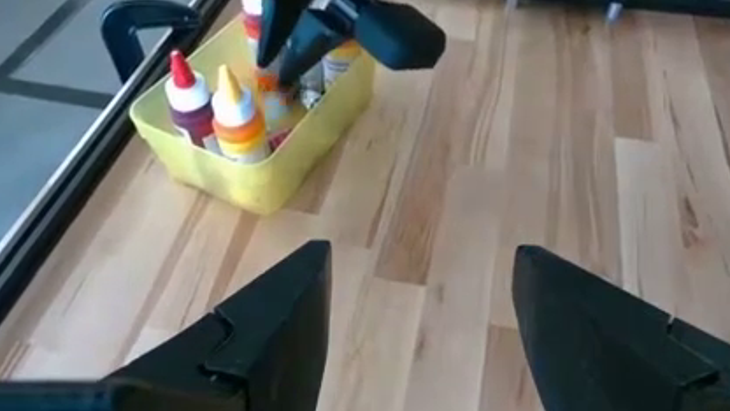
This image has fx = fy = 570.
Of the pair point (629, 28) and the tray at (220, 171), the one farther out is point (629, 28).
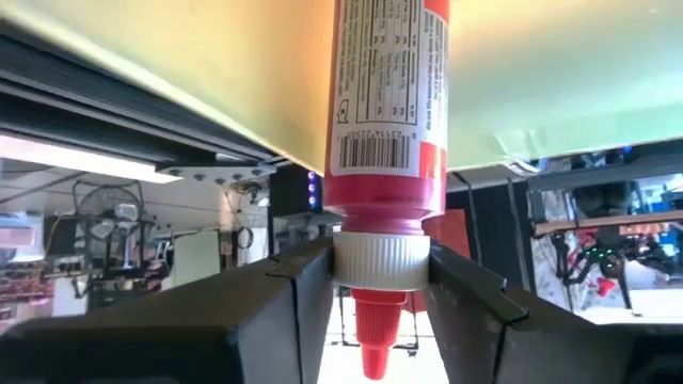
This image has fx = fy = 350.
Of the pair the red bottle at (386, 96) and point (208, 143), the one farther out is point (208, 143).
